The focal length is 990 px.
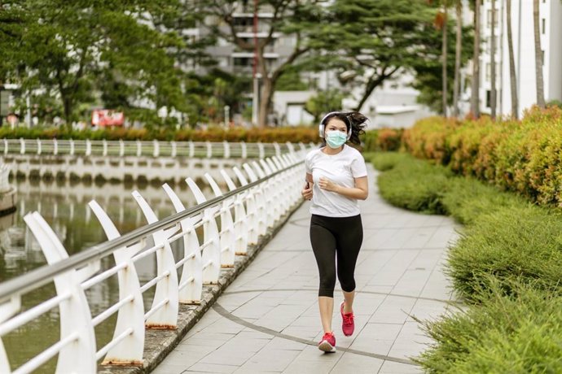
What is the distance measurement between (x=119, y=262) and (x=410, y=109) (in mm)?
68344

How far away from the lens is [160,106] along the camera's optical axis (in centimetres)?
5044

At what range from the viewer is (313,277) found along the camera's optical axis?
11664mm

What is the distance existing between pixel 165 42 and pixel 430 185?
3005 centimetres

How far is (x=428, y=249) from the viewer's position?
47.4 feet

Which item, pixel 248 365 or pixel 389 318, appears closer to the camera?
pixel 248 365

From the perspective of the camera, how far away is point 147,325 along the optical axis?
7.95 m

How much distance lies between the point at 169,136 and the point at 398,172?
29.5 meters

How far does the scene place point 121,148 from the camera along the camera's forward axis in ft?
164

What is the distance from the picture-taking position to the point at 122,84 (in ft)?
168

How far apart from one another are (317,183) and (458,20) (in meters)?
36.8

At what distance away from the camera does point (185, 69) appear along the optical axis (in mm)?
70500

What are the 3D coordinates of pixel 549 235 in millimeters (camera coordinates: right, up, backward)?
(2655, -479, -9805)

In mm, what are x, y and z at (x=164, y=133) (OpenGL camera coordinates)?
(-6382, 2933, -54500)

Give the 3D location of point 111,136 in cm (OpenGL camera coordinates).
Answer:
(-966, 291, -5666)

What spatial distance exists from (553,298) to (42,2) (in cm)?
2240

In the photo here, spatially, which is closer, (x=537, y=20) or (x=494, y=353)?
(x=494, y=353)

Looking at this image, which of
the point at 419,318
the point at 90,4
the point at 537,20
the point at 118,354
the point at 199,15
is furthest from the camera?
the point at 199,15

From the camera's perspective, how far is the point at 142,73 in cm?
4881

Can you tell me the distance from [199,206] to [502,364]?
14.5 ft

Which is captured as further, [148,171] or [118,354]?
[148,171]

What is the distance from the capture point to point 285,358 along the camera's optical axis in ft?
24.0

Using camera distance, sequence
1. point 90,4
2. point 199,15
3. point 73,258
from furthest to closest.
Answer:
point 199,15 → point 90,4 → point 73,258
